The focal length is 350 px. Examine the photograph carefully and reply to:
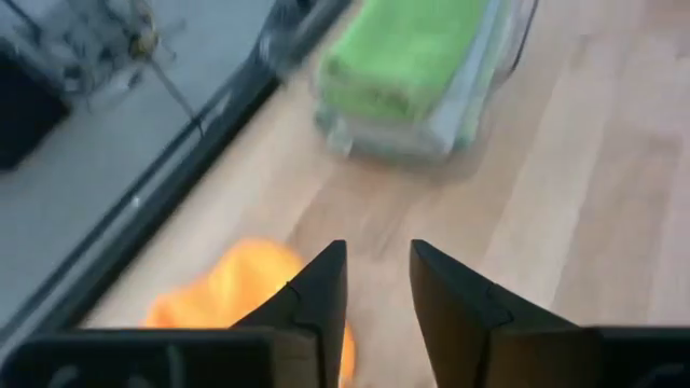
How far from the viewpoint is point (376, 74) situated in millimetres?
224

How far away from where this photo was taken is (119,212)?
1503 mm

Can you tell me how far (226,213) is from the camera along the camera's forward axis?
12.14 inches

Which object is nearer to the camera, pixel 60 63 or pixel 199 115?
pixel 199 115

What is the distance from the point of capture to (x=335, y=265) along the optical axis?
8.5 cm

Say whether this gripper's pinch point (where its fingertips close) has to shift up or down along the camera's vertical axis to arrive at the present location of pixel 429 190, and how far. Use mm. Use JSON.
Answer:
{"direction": "up", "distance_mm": 25}

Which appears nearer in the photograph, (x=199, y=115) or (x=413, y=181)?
(x=413, y=181)

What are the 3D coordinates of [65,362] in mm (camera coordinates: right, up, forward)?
(-29, -17, 35)

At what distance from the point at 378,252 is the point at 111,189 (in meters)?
1.73

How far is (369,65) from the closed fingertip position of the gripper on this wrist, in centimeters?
15.7

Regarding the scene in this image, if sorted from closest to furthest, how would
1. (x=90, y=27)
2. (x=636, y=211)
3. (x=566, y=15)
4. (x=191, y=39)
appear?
(x=636, y=211), (x=566, y=15), (x=191, y=39), (x=90, y=27)

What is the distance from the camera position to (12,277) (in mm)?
1444

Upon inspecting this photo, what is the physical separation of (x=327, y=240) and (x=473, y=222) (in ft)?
0.37

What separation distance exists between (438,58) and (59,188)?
2.04 metres

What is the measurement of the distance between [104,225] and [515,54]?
1.69 m

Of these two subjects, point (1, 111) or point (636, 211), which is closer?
point (636, 211)

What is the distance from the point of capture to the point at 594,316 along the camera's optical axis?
0.695 feet

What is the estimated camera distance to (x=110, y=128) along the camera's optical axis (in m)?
1.82

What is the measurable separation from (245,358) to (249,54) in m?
2.09

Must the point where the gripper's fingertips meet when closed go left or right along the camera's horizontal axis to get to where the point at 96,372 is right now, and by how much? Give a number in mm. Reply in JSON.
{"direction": "left", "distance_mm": 36}

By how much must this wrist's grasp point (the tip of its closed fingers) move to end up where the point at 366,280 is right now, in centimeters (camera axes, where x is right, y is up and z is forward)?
(0.3, -4.2, 14.3)

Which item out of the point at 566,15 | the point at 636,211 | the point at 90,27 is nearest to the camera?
the point at 636,211

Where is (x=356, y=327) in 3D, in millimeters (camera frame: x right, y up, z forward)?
(6, -89, 237)

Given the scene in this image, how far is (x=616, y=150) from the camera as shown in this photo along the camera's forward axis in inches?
10.43

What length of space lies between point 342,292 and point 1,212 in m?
2.30

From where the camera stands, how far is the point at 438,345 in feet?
0.27

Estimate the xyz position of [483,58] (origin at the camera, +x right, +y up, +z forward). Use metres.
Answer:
(0.107, 0.110, 0.275)
